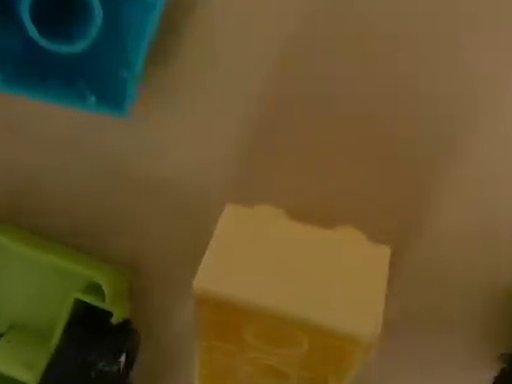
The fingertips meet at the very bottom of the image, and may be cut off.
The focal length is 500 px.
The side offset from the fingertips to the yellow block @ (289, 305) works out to 0.003 meters left.
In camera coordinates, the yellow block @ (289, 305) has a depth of 0.087 meters.
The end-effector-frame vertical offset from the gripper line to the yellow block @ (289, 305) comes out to 0.018 meters up.
